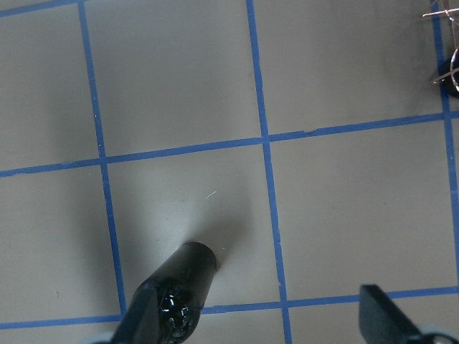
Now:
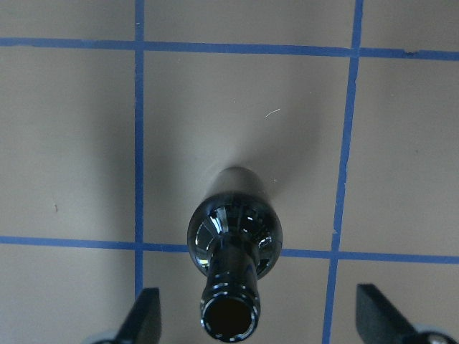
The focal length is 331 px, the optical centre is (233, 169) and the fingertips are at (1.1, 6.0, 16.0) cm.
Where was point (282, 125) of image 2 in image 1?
[220, 203]
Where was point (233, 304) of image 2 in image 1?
out of view
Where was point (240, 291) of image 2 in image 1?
out of view
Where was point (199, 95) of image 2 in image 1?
[152, 191]
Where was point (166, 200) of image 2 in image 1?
[139, 276]
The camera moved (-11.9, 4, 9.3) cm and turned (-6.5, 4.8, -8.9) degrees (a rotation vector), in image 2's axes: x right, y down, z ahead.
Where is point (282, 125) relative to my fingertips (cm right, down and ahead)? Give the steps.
Same point in image 1: (220, 203)
Lens distortion: small
Without the rotation = (220, 203) rotated by (6.5, -4.8, 8.9) degrees = (190, 161)
Shift in x = 190 - 282 = -92 px
Pixels from centre = 190 - 233 = -43 px
Depth = (focal length * move right - pixels from centre * move ahead) / shift = (331 * (-11.9) - (-43) * 9.3) / (-92) = (-3938.9 - (-399.9)) / (-92) = -3539 / (-92) = 38.5 cm
Right of the camera = (x - centre x) * depth / focal length = (282 - 233) * 38.5 / 331 = 5.7 cm
Down from the camera = (y - centre y) * depth / focal length = (125 - 169) * 38.5 / 331 = -5.1 cm
Offset = (right, down, depth) - fingertips = (5.7, -5.1, 38.5) - (1.1, 6.0, 16.0) = (4.6, -11.1, 22.5) cm
Would closing now pinch that exact spot? no
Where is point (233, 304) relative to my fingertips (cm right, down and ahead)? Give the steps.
Same point in image 1: out of view, so can't triangulate
Depth ≈ 15.5 cm
Right of the camera = (x - centre x) * depth / focal length = (233 - 233) * 15.5 / 331 = 0.0 cm
Down from the camera = (y - centre y) * depth / focal length = (304 - 169) * 15.5 / 331 = 6.3 cm
Offset = (right, down, depth) - fingertips = (0.0, 6.3, 15.5) - (1.1, 6.0, 16.0) = (-1.1, 0.3, -0.5) cm
Would closing now pinch that exact spot? yes
